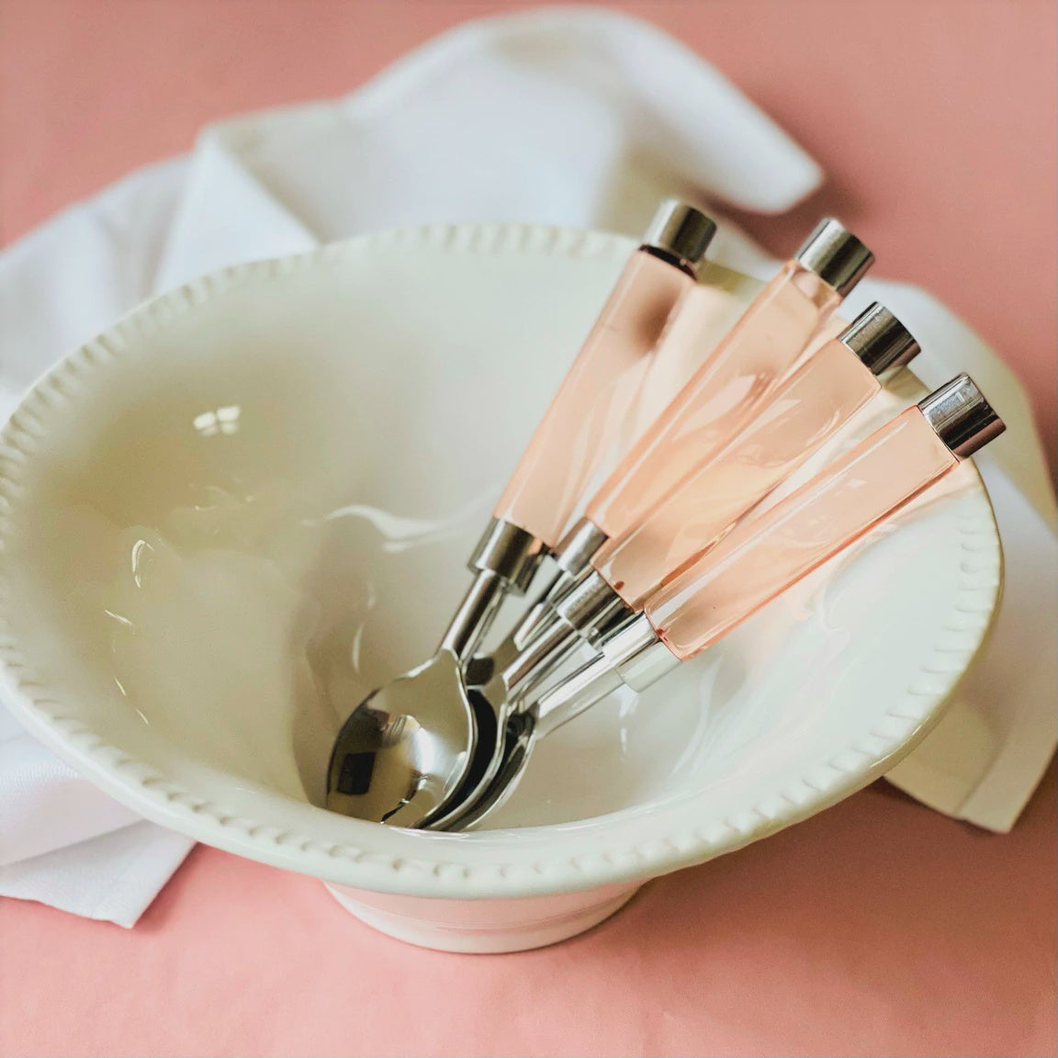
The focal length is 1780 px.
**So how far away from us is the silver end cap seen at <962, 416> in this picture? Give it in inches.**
Somewhere near 13.5 inches.

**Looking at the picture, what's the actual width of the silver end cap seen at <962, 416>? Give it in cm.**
About 1.4 centimeters, judging by the image.

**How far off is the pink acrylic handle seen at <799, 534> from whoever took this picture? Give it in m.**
The camera is 0.355 meters from the pink acrylic handle seen at <799, 534>.

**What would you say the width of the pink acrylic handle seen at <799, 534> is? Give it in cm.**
Just about 1.5 centimeters.

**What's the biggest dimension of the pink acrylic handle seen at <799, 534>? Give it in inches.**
Around 2.7 inches long.

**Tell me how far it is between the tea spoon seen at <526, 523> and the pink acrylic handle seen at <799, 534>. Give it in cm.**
~6.6 centimeters

